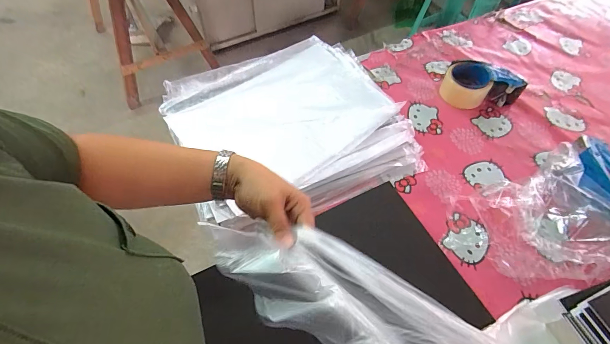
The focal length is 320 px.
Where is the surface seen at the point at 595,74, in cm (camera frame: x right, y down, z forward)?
(69.6, -23.3, 77.6)

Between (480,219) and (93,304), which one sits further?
(480,219)

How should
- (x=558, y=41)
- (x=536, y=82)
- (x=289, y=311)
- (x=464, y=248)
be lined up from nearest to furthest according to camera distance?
(x=289, y=311) → (x=464, y=248) → (x=536, y=82) → (x=558, y=41)

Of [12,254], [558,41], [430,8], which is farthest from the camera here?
[430,8]

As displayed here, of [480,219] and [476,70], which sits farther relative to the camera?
[476,70]

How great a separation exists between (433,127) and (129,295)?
62.3 cm

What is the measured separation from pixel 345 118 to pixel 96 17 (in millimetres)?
1957

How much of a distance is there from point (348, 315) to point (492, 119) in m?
0.600

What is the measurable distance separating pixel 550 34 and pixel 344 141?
716 millimetres

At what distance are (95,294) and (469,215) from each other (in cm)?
55.5

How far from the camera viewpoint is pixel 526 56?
80.2cm

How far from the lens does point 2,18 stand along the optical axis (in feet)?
6.329

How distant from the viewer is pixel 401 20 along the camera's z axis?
6.504 feet

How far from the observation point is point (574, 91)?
73.9 centimetres

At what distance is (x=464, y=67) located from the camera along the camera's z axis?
70.1 centimetres

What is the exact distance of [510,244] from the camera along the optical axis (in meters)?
0.535

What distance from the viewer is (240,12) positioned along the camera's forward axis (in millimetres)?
1787

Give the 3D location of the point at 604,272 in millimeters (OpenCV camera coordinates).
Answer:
(427, 143, 463)

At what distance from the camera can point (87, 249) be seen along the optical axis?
0.715ft

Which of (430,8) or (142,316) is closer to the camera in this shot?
(142,316)

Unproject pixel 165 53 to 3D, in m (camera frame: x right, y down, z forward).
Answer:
(-0.669, -0.569, 1.560)

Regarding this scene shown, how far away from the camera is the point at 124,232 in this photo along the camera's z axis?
0.253 metres

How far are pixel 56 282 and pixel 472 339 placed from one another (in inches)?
11.64
